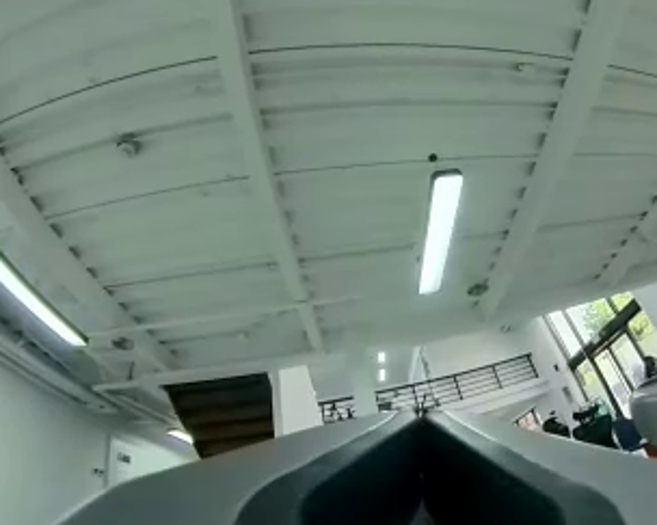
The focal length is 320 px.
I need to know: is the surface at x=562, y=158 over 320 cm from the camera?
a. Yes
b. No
b.
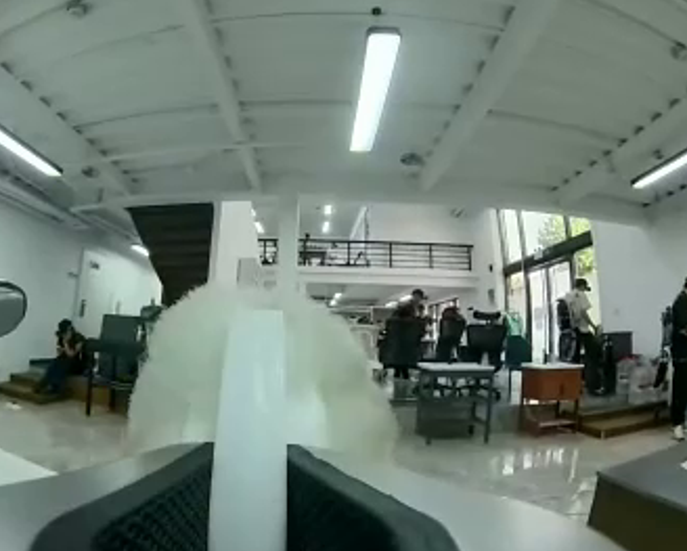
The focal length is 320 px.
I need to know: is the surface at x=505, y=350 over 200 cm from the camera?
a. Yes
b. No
a.
